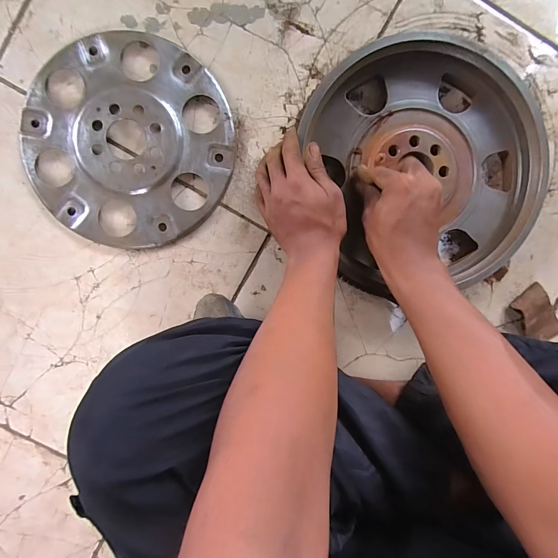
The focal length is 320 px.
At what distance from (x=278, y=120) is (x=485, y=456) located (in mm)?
422

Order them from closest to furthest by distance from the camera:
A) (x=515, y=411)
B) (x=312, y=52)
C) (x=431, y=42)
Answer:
(x=515, y=411) → (x=431, y=42) → (x=312, y=52)

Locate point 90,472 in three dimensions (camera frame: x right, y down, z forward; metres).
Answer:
(-0.126, 0.129, 0.212)

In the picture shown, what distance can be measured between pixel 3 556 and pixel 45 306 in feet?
1.167

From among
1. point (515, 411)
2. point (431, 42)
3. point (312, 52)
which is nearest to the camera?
point (515, 411)

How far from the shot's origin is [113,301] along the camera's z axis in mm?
425

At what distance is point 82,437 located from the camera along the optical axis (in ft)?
0.722

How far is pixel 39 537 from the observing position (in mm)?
438

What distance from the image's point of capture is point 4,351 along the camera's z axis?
0.423 m

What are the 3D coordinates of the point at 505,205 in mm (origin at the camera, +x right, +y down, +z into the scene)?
(298, -97, 421)

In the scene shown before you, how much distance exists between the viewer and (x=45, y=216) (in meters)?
0.406

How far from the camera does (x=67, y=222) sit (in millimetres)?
405

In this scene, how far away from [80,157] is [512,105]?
1.762 ft

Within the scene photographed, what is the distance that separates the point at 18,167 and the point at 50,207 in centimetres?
6.1

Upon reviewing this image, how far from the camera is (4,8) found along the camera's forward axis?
0.384 m

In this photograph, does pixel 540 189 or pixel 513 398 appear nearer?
pixel 513 398

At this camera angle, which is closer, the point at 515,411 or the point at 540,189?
the point at 515,411

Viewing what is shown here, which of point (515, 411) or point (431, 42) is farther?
point (431, 42)

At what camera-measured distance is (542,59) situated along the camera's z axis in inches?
16.84

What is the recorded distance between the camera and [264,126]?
420mm

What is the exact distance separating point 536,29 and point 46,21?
24.95 inches

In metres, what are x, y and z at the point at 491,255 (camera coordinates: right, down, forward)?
(0.272, -0.031, 0.408)

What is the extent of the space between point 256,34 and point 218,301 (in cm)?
34.4
